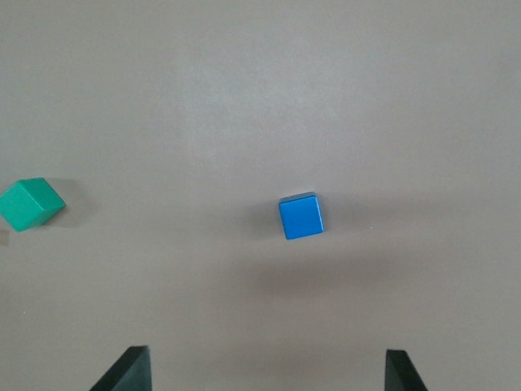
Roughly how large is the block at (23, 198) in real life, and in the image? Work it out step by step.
Real size ≈ 6.2 cm
Endpoints: (12, 185), (44, 222)
Apparent size = √((44 − 12)² + (222 − 185)²) = 49 px
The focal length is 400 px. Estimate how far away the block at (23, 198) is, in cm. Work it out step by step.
Distance = focal length × real size / apparent size = 400 × 6.2 / 49 = 50.6 cm
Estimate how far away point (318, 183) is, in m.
0.55
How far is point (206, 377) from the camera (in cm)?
59.8
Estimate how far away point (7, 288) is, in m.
0.57
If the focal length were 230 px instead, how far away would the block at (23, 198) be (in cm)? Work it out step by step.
Distance = focal length × real size / apparent size = 230 × 6.2 / 49 = 29.1 cm
